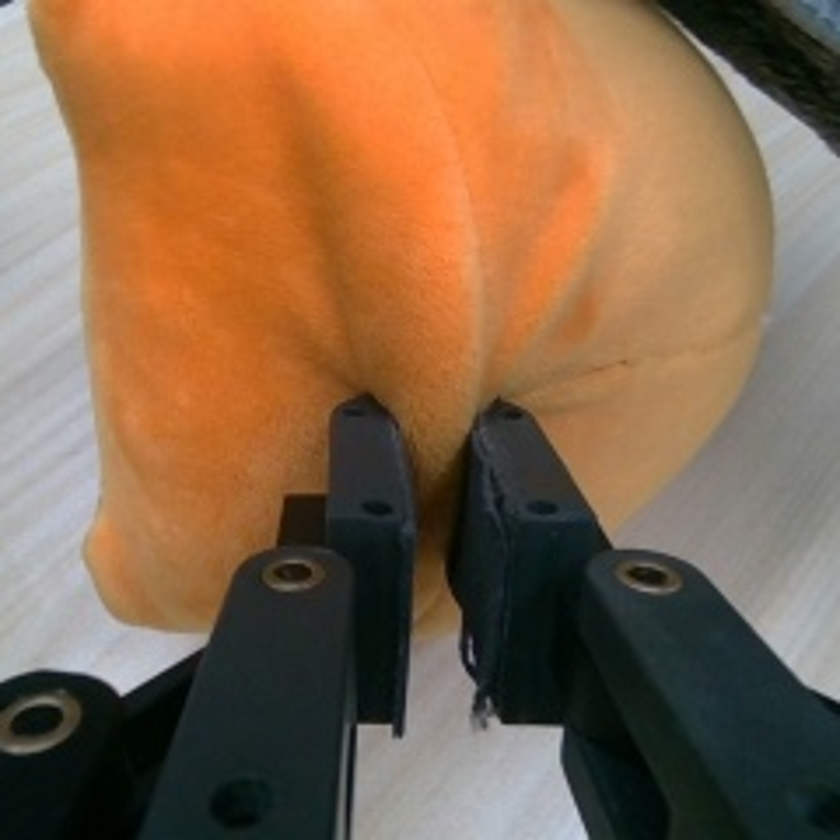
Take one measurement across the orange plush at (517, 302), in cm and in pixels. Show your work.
Real span ≈ 9.8 cm
Endpoints: (84, 316), (766, 295)
Span in the image = sqrt((766 - 84)^2 + (316 - 295)^2) = 682 px
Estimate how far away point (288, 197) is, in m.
0.09
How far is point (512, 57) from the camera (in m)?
0.10
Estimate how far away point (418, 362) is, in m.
0.09
